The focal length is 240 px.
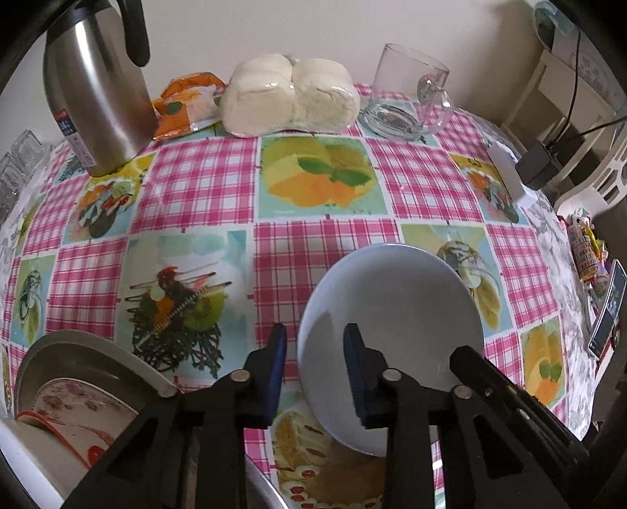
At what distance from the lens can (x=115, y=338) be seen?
139 millimetres

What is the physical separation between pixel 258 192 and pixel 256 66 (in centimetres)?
15.5

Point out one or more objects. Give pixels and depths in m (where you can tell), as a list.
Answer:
- stacked plates (78, 387)
- tabletop (325, 250): 0.186 m

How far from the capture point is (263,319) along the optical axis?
0.161 metres

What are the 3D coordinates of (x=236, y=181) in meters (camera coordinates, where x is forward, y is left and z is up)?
(0.203, 0.069, 0.081)

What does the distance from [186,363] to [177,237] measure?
0.101 meters

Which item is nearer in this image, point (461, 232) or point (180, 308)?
point (180, 308)

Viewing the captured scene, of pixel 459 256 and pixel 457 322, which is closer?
pixel 457 322

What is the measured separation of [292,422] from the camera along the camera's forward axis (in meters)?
0.136

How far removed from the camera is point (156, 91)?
26.0cm

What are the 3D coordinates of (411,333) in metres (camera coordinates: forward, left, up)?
(0.148, -0.066, -0.043)

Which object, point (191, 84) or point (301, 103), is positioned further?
point (191, 84)

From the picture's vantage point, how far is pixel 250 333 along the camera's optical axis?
0.513ft

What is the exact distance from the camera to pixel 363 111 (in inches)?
10.43

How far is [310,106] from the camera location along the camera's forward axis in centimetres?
20.4

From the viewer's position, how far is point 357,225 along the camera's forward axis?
0.197 m

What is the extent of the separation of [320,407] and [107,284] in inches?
7.84

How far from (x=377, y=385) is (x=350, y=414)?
54mm
